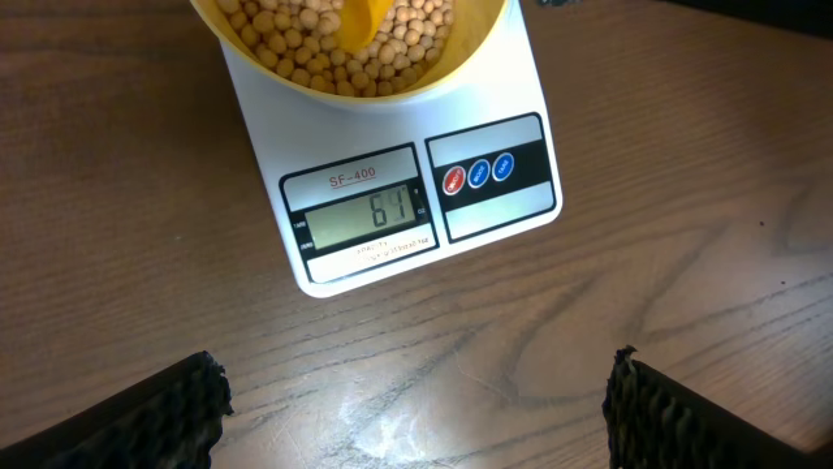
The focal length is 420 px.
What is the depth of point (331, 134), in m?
0.198
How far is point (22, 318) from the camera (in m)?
0.186
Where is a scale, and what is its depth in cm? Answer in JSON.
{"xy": [406, 181], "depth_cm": 21.2}
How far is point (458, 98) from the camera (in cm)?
21.5
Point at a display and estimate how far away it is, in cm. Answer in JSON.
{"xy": [374, 213], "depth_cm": 20.9}
